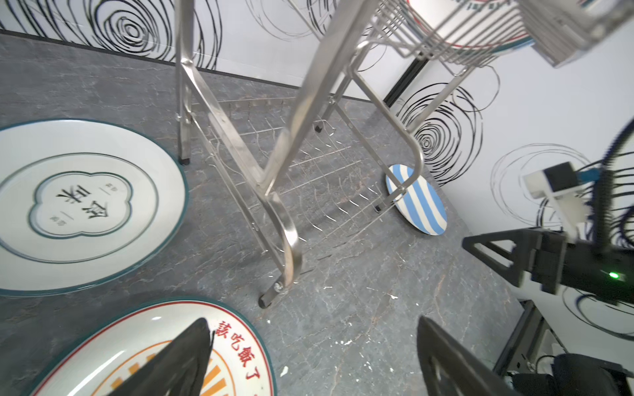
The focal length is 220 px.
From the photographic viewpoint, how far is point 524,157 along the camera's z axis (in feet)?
1.902

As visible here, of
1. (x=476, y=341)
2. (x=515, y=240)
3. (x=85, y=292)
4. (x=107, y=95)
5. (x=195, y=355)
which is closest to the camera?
(x=195, y=355)

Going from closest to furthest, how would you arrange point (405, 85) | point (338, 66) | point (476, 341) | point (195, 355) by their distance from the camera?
point (195, 355) → point (338, 66) → point (476, 341) → point (405, 85)

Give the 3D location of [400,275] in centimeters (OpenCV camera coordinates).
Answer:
(16.3, 13.4, 42.6)

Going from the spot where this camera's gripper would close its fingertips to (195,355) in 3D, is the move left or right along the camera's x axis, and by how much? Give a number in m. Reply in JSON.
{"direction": "left", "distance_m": 0.043}

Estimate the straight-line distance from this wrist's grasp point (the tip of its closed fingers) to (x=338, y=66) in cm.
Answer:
11.5

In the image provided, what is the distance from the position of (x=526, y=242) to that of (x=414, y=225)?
0.253 metres

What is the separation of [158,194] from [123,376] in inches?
7.13

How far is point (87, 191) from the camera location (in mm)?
254

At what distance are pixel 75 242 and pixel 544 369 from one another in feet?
2.728

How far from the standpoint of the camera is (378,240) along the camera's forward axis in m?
0.446

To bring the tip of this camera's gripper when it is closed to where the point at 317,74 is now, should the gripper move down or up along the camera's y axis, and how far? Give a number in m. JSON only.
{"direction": "up", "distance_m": 0.112}

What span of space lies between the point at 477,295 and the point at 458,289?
68 millimetres

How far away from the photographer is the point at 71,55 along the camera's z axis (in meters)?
0.335

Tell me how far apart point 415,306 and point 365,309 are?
0.117m

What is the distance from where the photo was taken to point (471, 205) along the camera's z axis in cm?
69.1

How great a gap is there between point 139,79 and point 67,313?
0.341 meters

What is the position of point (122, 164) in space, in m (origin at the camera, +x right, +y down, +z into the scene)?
(-0.248, -0.044, 0.285)

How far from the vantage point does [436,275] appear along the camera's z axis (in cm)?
47.4

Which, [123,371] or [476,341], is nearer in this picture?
[123,371]

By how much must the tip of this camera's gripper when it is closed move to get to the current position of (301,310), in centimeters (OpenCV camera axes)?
(-1.8, 9.0, 21.2)

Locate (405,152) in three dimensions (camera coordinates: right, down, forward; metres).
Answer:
(0.284, -0.142, 0.698)

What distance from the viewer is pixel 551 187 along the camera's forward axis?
0.910 ft

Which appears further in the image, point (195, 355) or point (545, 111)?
point (545, 111)

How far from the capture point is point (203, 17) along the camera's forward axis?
1.402 feet

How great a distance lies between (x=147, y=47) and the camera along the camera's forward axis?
1.389ft

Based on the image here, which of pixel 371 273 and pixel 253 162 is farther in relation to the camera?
pixel 371 273
